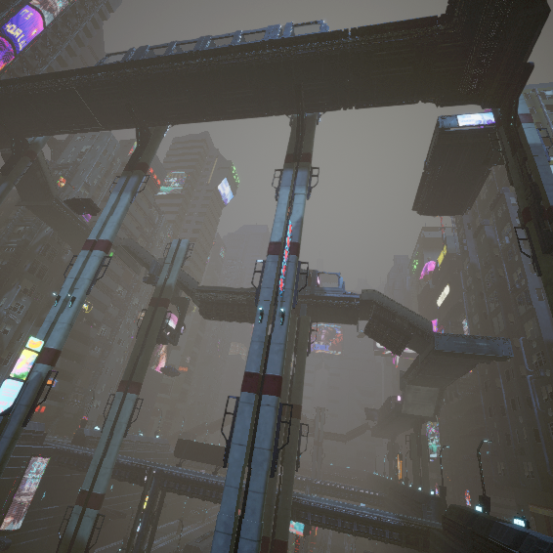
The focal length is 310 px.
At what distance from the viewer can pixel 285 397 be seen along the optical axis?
26.6 m

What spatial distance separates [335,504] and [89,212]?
127 feet

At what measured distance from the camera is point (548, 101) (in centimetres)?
3988

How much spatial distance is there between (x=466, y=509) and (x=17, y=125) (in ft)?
175

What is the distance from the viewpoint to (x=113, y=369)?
61.3 metres

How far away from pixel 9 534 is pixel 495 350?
49.7 metres

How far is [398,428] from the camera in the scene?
206 ft

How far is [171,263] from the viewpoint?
36.2 m

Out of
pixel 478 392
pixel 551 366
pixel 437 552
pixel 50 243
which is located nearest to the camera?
pixel 437 552

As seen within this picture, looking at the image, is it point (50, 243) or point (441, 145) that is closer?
point (441, 145)

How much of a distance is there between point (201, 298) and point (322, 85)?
78.1 feet

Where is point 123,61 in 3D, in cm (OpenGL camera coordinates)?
(-1299, 1820, -2618)

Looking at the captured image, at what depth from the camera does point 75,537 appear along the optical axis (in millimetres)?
24069

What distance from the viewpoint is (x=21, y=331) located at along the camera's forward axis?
141 ft

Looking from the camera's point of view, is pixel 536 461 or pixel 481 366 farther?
pixel 481 366

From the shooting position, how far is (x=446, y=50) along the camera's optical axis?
2186 centimetres

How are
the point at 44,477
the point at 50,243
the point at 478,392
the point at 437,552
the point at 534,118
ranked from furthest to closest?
1. the point at 478,392
2. the point at 50,243
3. the point at 534,118
4. the point at 44,477
5. the point at 437,552

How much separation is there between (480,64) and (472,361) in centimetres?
2501

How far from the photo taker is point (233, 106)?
2739cm

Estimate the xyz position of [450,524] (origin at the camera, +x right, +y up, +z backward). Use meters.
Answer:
(12.66, -18.08, -23.07)

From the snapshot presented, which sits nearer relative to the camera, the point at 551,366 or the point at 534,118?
the point at 551,366

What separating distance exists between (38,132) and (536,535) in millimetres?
50004

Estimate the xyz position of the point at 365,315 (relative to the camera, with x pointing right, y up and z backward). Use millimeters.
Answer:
(9789, -4292, -34816)
